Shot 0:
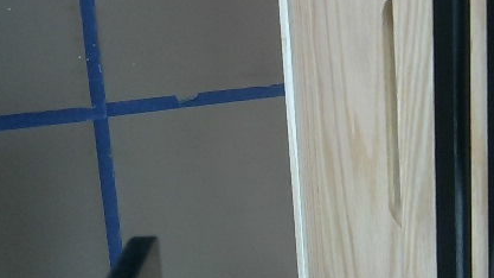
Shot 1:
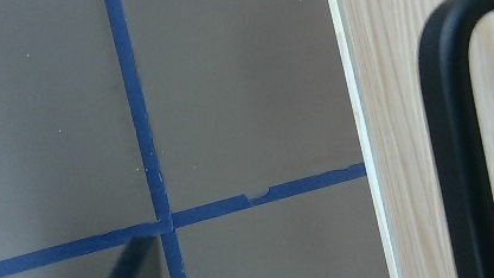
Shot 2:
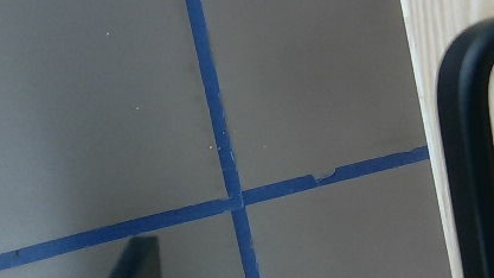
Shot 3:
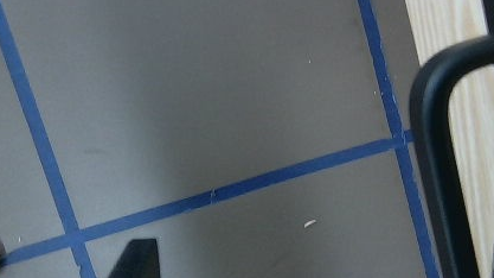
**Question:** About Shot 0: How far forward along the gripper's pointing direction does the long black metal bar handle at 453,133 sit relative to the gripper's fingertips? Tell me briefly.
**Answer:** Roughly 3.4 cm.

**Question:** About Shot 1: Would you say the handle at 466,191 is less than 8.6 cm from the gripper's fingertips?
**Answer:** yes

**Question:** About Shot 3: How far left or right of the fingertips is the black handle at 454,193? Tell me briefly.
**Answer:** That's 3.2 cm to the right.

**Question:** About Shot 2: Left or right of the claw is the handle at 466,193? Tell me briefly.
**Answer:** Right!

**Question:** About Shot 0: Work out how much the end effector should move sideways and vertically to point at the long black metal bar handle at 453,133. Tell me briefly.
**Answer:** Just 4.4 cm to the right and 2.7 cm up.

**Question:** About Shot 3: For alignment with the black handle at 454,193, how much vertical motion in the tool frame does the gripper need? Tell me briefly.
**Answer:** Move 2.2 cm up.

